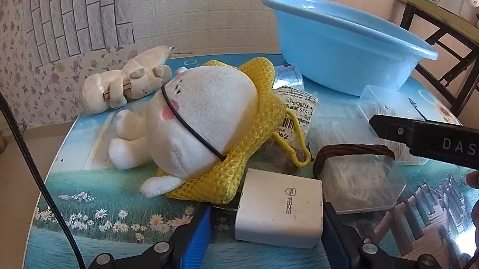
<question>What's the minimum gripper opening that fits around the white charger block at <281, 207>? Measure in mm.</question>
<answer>Around 43mm, I'd say.</answer>
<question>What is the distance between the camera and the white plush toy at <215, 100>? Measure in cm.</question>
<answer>I'd estimate 10.7cm.</answer>
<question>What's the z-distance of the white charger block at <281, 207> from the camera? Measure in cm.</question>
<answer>Estimated at 10.5cm.</answer>
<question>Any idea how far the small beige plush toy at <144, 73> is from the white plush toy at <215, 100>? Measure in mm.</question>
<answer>approx 132mm</answer>
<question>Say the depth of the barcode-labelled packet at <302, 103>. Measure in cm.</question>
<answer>Roughly 15.4cm from the viewpoint.</answer>
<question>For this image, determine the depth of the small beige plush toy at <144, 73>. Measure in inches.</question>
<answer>Roughly 7.1in.</answer>
